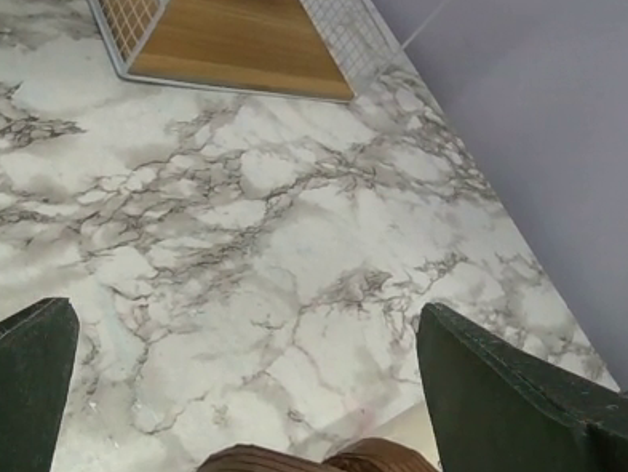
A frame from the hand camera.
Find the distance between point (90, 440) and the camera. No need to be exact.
roughly 345mm
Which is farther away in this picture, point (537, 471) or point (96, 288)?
point (96, 288)
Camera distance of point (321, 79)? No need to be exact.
roughly 697mm
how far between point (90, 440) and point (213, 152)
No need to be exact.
roughly 275mm
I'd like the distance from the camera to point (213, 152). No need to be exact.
roughly 541mm
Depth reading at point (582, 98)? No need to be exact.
roughly 783mm
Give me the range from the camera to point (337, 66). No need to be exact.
roughly 738mm
